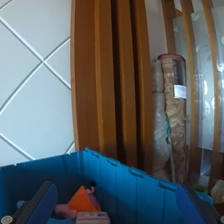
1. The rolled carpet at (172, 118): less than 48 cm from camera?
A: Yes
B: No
B: No
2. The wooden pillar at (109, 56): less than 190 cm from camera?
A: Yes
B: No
A: Yes
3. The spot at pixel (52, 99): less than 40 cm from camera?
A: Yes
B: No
B: No
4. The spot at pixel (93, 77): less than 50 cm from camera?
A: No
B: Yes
A: No
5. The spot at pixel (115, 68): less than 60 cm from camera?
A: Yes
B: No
B: No
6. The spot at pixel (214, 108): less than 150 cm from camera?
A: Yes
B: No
A: Yes
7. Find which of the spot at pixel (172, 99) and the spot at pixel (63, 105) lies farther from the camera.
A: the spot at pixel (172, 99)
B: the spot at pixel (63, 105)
A: the spot at pixel (172, 99)
